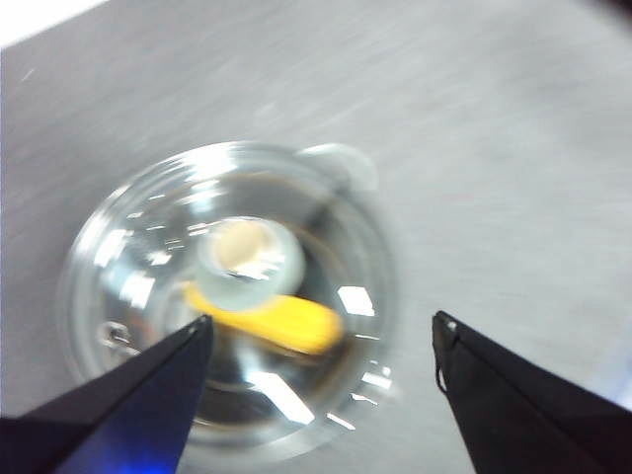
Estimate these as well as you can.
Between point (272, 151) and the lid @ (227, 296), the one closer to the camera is the lid @ (227, 296).
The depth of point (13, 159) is 51.1 centimeters.
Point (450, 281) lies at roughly 50.6 centimeters from the camera.
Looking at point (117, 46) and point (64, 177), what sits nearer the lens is point (64, 177).
